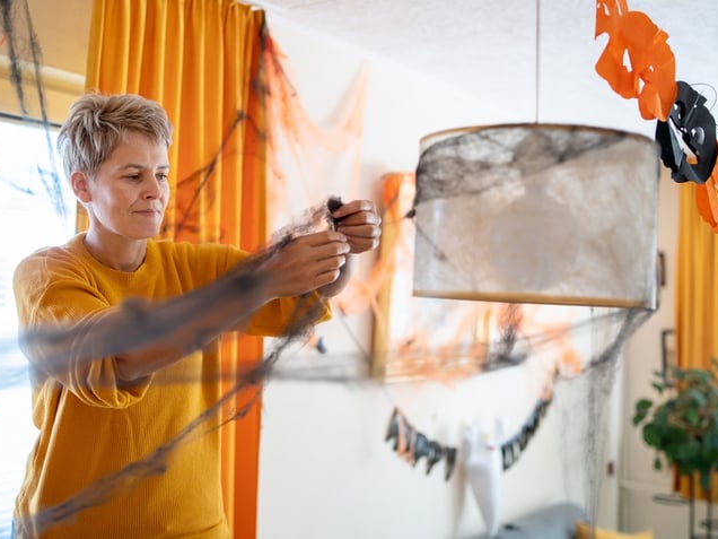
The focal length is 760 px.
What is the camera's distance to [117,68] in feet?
6.10

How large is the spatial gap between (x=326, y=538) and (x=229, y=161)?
145 centimetres

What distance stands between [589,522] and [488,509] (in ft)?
2.76

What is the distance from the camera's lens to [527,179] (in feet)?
3.77

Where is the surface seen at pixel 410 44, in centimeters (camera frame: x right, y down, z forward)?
(19, -82, 278)

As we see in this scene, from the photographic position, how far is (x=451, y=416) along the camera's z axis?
3.42m

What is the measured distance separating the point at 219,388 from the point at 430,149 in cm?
55

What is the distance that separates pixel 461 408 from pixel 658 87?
2472 mm

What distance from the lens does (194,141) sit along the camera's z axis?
2098mm

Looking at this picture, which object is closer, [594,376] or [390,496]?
[594,376]

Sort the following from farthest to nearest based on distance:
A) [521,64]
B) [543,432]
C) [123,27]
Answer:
[543,432], [521,64], [123,27]

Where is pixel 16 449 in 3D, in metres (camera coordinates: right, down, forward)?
(-0.86, 0.45, 1.87)

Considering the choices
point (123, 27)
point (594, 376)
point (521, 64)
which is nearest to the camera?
point (123, 27)

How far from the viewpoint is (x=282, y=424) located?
2.57 meters

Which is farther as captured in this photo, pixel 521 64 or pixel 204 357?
pixel 521 64

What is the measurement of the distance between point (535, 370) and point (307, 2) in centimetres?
243

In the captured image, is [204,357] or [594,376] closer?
[204,357]

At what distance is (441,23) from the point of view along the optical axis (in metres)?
2.54

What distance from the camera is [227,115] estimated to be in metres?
2.24

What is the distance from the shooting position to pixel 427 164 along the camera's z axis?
127 cm

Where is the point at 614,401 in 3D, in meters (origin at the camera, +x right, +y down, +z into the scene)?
(1.61, 0.84, 4.90)

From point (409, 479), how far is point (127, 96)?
7.82ft

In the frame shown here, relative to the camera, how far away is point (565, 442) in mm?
4298
